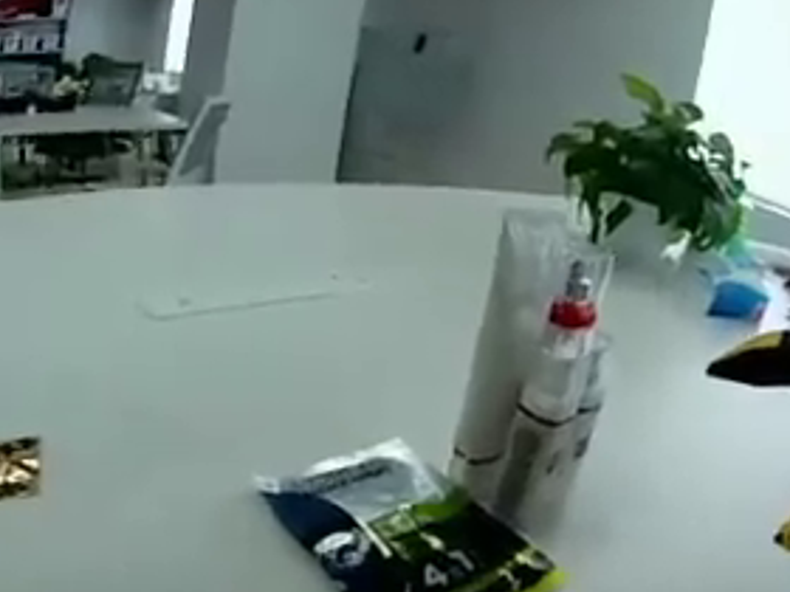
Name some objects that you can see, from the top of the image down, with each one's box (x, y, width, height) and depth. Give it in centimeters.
- gray mesh chair: [82, 54, 62, 53]; 306.4 cm
- green potted plant: [547, 73, 201, 186]; 98.3 cm
- gray mesh chair: [166, 99, 65, 87]; 189.4 cm
- white plastic tube: [449, 209, 132, 296]; 31.5 cm
- clear bottle with red cap: [497, 262, 101, 265]; 33.5 cm
- blue plastic object: [708, 276, 62, 45]; 88.9 cm

